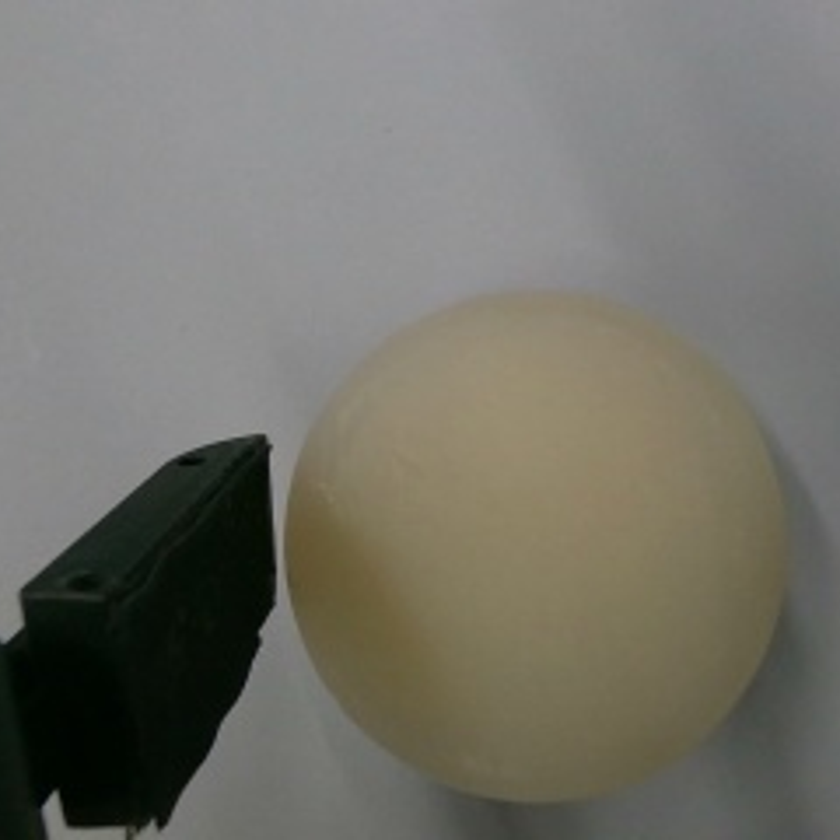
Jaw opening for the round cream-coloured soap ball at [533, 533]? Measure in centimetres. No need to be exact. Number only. 6
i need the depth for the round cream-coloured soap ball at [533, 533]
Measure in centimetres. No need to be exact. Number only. 10
